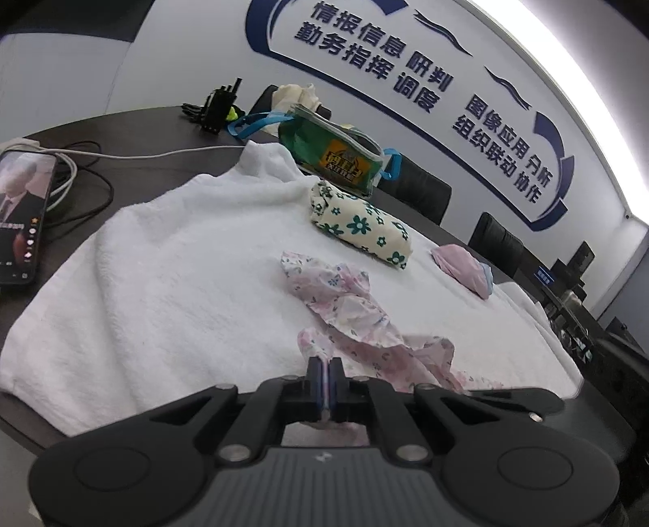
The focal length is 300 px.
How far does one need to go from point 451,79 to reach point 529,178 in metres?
1.387

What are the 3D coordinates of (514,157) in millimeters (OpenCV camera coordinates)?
(1961, -1412, 2472)

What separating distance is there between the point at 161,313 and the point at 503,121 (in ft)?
10.779

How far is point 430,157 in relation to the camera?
2.521 m

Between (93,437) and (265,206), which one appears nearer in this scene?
(93,437)

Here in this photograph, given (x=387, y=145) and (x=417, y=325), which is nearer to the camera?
(x=417, y=325)

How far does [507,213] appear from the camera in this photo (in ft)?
9.303

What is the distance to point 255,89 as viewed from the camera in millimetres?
2128

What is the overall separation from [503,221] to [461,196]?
65.2 centimetres

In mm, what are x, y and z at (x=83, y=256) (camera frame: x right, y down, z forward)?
(-191, -29, 183)

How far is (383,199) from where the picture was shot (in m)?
1.020

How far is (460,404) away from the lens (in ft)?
0.272

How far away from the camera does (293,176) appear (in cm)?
52.4

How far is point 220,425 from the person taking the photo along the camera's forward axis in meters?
0.077

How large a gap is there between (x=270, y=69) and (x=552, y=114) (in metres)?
2.909

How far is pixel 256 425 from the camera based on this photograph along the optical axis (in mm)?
73

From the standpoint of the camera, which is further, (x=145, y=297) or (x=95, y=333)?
(x=145, y=297)
